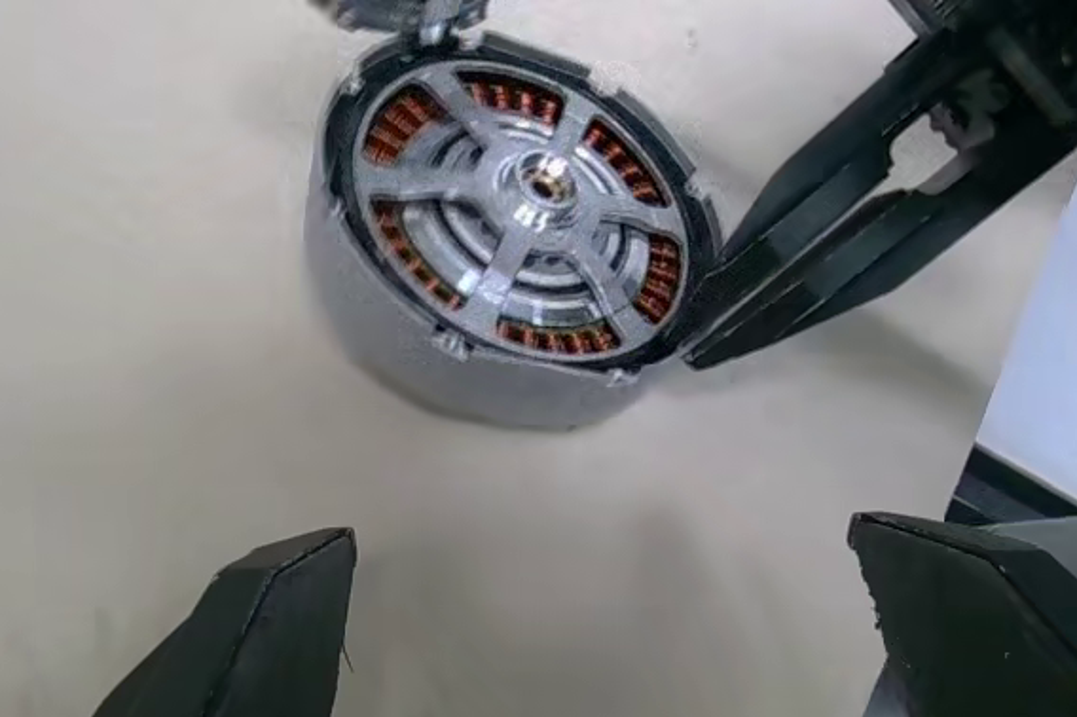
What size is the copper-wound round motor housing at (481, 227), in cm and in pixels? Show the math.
Actual size ≈ 7.6 cm
Opposite edges: (316, 160), (685, 310)
Size in the image = sqrt((685 - 316)^2 + (310 - 160)^2) = 398 px
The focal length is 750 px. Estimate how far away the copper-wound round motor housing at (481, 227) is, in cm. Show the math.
Depth = focal length * actual size / size in the image = 750 * 7.6 / 398 = 14.3 cm
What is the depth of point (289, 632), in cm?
7.8
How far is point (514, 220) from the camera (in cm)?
14.5
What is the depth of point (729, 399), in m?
0.174
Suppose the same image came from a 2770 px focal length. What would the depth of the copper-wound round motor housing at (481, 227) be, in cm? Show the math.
Depth = focal length * actual size / size in the image = 2770 * 7.6 / 398 = 52.9 cm
